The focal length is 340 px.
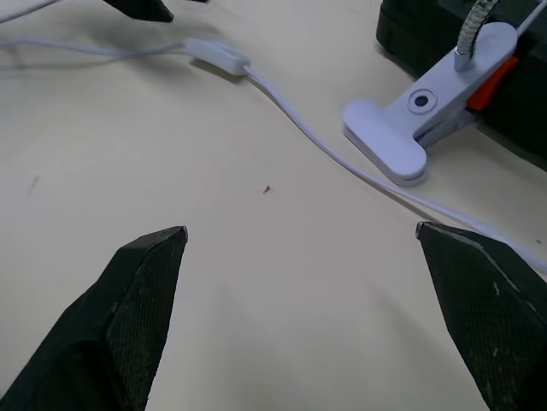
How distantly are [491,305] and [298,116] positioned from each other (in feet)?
0.683

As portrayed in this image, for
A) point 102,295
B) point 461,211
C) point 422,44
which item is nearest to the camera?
point 102,295

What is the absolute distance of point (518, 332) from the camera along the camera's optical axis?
0.198ft

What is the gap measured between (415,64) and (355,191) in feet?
0.453

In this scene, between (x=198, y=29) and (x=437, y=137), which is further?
(x=198, y=29)

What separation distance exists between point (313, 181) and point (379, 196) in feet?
0.146

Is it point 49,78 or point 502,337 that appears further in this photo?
point 49,78

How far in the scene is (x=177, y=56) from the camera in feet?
0.995

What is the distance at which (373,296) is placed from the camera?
0.172m

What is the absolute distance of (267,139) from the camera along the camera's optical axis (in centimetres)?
24.8

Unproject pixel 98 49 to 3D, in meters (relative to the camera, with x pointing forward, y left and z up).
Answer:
(0.309, 0.158, 0.145)

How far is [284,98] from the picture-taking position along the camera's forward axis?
0.888 ft

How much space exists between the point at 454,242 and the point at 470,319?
18 millimetres

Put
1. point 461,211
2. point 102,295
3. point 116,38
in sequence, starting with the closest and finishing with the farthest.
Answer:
point 102,295 → point 461,211 → point 116,38

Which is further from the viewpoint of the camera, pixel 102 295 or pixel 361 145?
pixel 361 145

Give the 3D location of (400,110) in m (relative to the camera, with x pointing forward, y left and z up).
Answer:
(0.227, -0.088, 0.065)

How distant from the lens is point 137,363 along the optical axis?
67 mm

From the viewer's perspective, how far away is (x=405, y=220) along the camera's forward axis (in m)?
0.209

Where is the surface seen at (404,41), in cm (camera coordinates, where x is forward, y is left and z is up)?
(27.6, -11.2, 13.6)

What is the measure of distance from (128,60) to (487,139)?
0.998 feet

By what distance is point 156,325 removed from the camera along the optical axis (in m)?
0.078

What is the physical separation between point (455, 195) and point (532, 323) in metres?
0.179

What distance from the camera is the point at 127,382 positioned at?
6.3 centimetres
